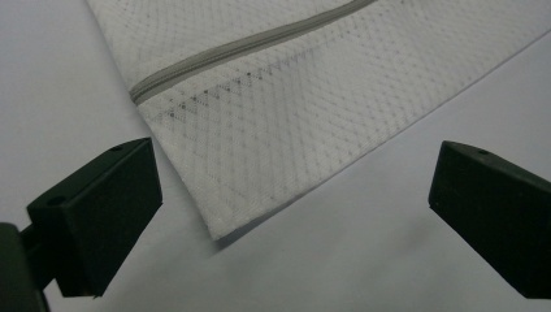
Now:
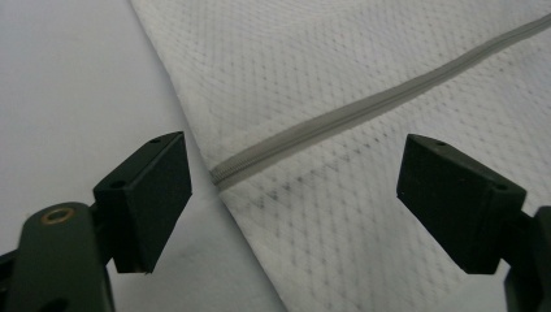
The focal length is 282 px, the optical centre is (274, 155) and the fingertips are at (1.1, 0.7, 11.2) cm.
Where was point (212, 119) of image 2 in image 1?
[132, 50]
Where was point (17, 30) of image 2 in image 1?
out of view
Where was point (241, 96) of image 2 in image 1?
[162, 34]
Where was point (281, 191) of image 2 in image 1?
[189, 101]
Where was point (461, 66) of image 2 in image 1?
[368, 1]
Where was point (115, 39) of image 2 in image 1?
out of view
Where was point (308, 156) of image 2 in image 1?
[214, 73]
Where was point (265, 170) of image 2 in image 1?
[175, 86]
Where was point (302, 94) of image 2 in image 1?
[215, 27]
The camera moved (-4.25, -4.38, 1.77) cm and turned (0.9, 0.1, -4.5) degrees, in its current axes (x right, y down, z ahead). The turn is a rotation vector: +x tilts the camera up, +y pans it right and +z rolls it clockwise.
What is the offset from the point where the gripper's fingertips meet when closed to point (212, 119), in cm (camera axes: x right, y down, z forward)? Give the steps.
Same point in image 1: (132, 50)
Lens distortion: small
Without the rotation = (132, 50) rotated by (-0.9, -0.1, 4.5) degrees = (141, 44)
Disparity in y = 44 - 119 = -75 px
Pixels from centre = 44 - 155 = -111 px
Depth = (focal length × move down - pixels from centre × move ahead) / disparity = (282 × (-4.38) - (-111) × 1.77) / (-75) = (-1235.16 - (-196.47)) / (-75) = -1038.69 / (-75) = 13.8 cm
Right of the camera = (x - centre x) × depth / focal length = (212 - 274) × 13.8 / 282 = -3.0 cm
Down from the camera = (y - centre y) × depth / focal length = (119 - 155) × 13.8 / 282 = -1.8 cm
From the fingertips = (right, down, depth) - fingertips = (-3.0, -1.8, 13.8) - (1.1, 0.7, 11.2) = (-4.1, -2.5, 2.6) cm
Would the fingertips close on that exact spot? no
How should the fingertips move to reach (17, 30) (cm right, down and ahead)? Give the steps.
Same point in image 1: out of view, so can't triangulate
Estimated depth ≈ 16.7 cm
Right of the camera = (x - centre x) × depth / focal length = (17 - 274) × 16.7 / 282 = -15.2 cm
Down from the camera = (y - centre y) × depth / focal length = (30 - 155) × 16.7 / 282 = -7.4 cm
From the fingertips = (right, down, depth) - fingertips = (-15.2, -7.4, 16.7) - (1.1, 0.7, 11.2) = (-16.3, -8.1, 5.5) cm
Would the fingertips close on that exact spot? no
